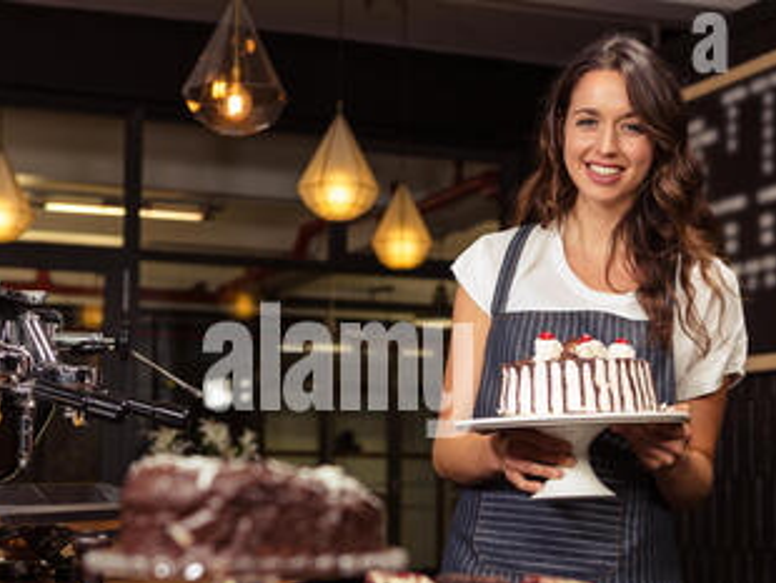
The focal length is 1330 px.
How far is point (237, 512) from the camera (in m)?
1.093
